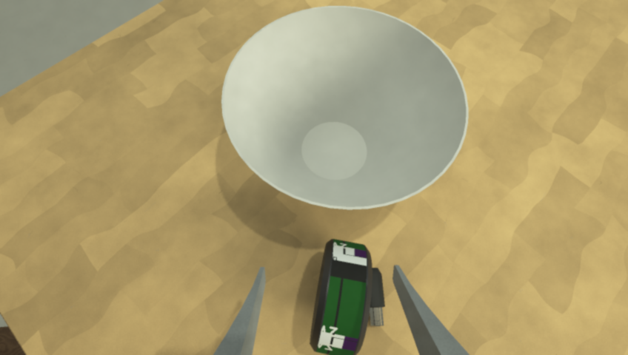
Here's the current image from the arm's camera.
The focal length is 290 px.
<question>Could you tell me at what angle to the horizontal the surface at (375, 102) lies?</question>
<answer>56°</answer>
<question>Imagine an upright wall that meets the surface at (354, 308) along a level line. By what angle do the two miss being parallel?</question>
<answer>79°</answer>
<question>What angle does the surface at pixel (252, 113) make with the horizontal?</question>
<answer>60°</answer>
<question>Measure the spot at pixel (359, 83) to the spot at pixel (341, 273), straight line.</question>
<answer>20cm</answer>
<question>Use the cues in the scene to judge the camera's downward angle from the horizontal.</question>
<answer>68°</answer>
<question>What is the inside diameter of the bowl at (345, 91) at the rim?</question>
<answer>19cm</answer>
